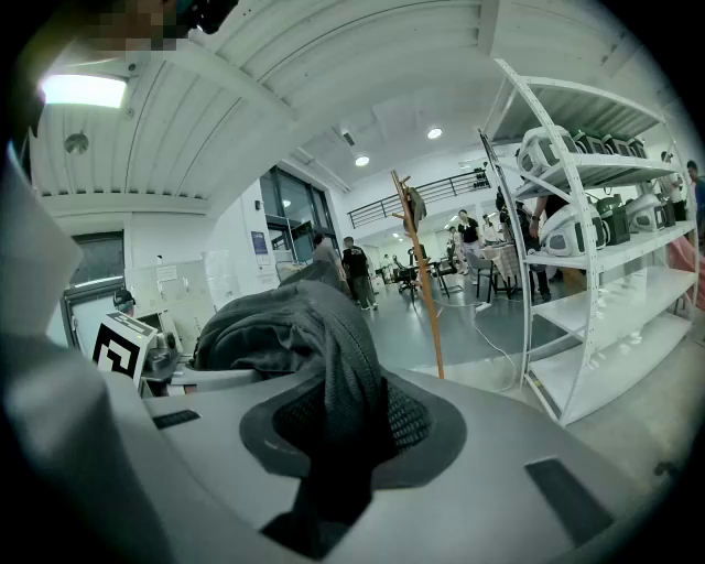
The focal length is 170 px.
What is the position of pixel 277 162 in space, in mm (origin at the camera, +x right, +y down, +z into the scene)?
(-883, -1332, 1527)

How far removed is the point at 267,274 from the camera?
2855mm

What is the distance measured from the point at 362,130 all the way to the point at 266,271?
495.4 centimetres

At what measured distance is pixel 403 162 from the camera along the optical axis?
561.6 centimetres

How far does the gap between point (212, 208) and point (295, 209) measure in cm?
290.8

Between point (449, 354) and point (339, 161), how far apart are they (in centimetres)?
627.4

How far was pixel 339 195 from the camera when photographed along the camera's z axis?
632.6cm

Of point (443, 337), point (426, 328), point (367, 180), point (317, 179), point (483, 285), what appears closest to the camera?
point (443, 337)

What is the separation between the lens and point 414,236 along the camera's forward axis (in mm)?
865

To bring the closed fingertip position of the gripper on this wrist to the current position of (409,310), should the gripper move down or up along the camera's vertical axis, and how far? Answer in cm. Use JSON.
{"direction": "down", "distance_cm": 47.4}

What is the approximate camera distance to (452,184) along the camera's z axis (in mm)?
5273

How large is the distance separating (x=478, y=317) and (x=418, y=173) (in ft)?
19.97

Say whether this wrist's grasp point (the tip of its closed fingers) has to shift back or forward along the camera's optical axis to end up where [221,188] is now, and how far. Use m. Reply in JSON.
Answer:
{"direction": "forward", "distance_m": 1.467}

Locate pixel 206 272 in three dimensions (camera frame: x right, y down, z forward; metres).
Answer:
(-1.833, -0.106, 1.635)

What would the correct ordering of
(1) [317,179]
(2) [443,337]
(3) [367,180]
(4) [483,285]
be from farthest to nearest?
(3) [367,180]
(1) [317,179]
(4) [483,285]
(2) [443,337]

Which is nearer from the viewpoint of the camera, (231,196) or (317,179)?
(231,196)

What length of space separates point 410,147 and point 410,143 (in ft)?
0.53

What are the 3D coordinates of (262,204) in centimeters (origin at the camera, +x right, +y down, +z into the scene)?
(-191.0, -157.8, 297.0)

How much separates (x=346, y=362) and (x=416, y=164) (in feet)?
24.48

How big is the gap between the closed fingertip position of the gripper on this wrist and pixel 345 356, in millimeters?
26

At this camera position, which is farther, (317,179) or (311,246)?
(317,179)

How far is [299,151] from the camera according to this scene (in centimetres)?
386.9

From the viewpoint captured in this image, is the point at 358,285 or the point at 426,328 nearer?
the point at 426,328

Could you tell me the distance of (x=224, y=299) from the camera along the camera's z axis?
5.794 feet

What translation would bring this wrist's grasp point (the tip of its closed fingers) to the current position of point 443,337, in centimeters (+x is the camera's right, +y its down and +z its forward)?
(95.4, 55.9, 152.4)

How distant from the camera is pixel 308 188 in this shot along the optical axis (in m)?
5.23

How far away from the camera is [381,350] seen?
1.83 meters
